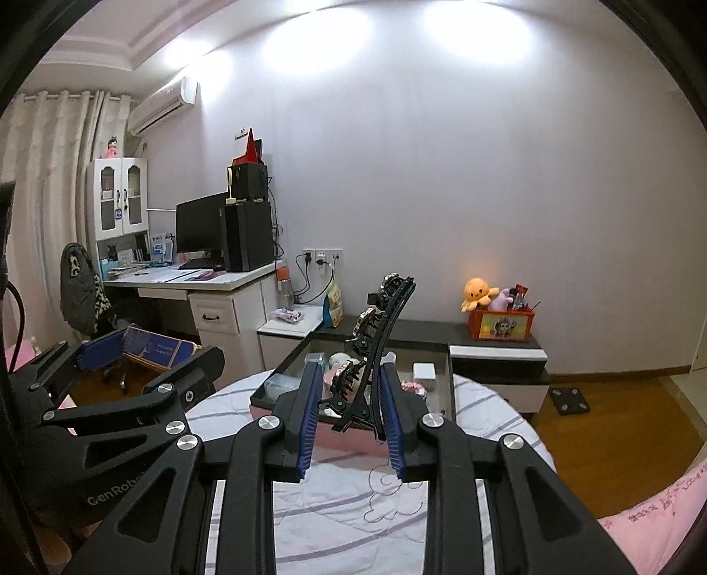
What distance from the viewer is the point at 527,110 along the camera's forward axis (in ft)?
3.127

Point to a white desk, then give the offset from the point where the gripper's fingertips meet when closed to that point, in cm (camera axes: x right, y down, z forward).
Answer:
[212, 283], offset (-62.5, -12.8, 101.6)

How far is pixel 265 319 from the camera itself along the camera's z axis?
142.0 centimetres

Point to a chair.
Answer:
[84,288]

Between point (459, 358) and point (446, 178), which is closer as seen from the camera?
point (459, 358)

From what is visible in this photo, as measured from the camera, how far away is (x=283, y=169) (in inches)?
56.03

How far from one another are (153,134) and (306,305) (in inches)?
83.23

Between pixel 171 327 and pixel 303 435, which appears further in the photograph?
pixel 171 327

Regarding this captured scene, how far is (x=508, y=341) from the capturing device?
117.1 cm

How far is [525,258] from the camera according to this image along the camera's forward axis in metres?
1.221

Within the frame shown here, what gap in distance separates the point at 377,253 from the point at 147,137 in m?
2.356

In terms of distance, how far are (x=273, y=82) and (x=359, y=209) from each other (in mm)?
1055

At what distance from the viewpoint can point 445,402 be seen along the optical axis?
1.254 ft

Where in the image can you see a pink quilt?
[653, 513]

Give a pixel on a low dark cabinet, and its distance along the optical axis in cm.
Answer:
(494, 349), 111.8 cm

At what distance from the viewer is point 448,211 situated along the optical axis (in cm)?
126.8

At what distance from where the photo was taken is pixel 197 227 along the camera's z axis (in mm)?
1519

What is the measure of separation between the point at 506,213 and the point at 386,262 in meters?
0.707

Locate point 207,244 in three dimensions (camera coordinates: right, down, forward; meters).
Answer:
(-0.883, -0.368, 1.533)

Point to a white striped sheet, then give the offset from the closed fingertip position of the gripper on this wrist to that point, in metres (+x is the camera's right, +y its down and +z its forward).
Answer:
[335,508], offset (-0.014, 0.183, 0.103)

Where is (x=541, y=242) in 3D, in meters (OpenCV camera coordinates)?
(1.041, -0.325, 1.166)

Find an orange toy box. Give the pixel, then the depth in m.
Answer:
[501, 325], 1.162 m
